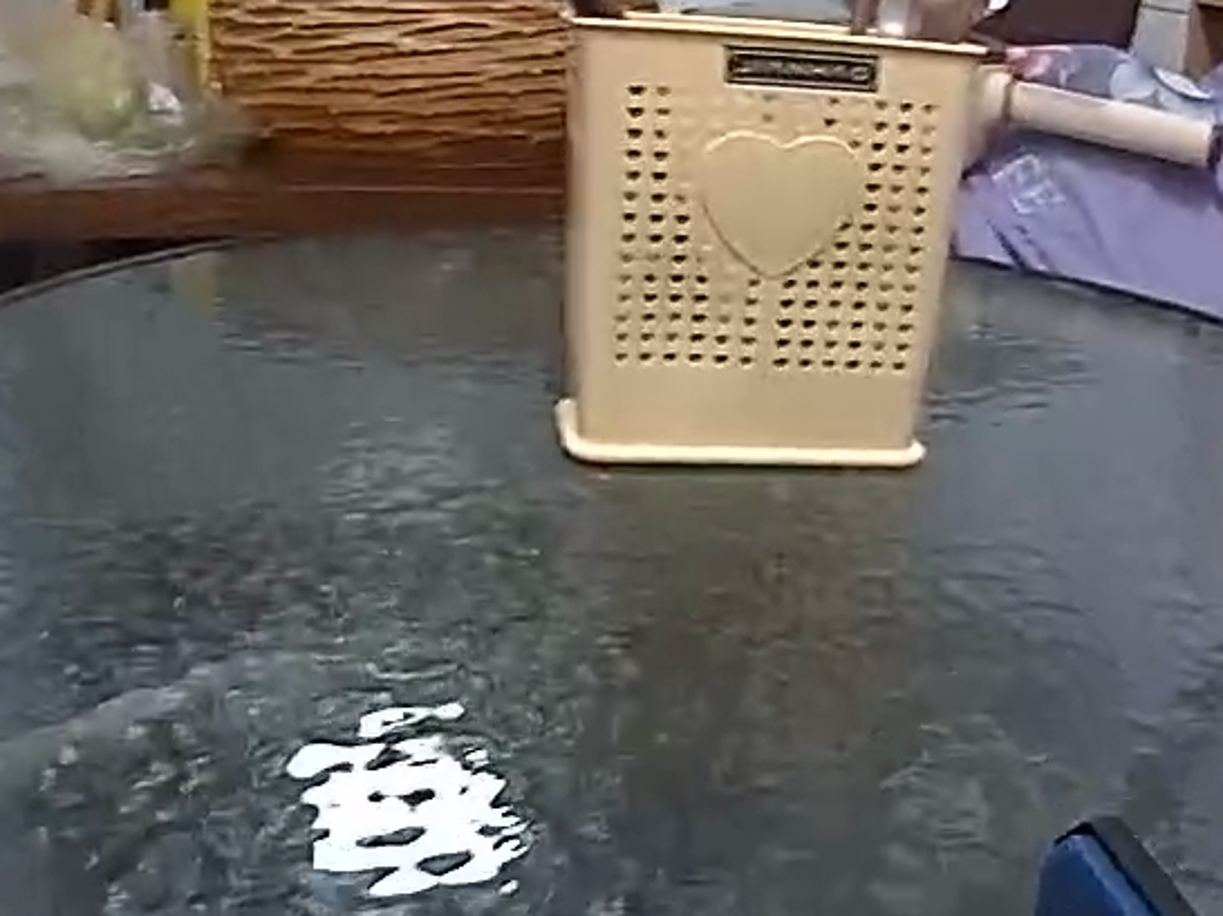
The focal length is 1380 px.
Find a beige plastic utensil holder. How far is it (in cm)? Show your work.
Position in the image: (760, 173)
Edges: (763, 463), (777, 24)
Size in the image = sqrt((777 - 763)^2 + (463 - 24)^2) = 439 px
Real size ≈ 15.6 cm
Distance from the camera = focal length * real size / size in the image = 1380 * 15.6 / 439 = 49.0 cm
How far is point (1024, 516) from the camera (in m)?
0.454
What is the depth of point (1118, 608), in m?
0.391
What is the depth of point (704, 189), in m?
0.452
